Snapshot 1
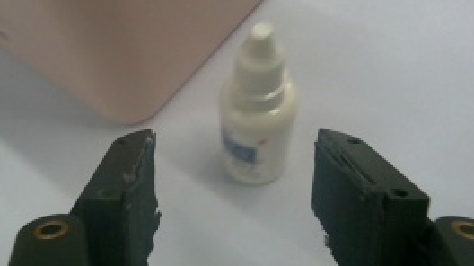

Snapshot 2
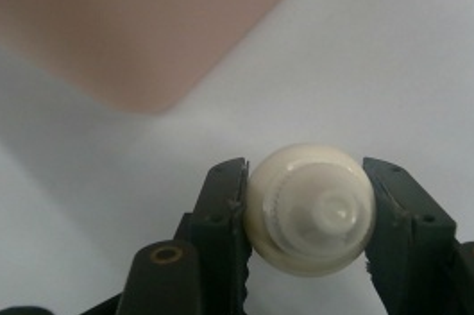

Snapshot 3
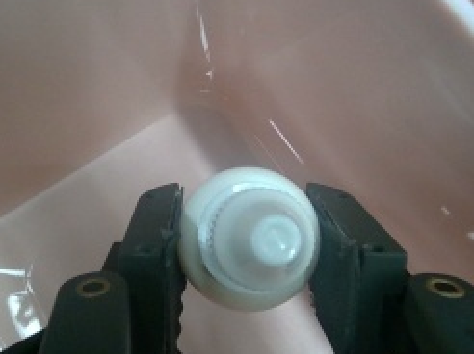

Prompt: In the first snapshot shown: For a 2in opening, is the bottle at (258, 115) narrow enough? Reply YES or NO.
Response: YES.

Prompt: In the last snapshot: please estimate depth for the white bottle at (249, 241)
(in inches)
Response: I'd say 3.2in.

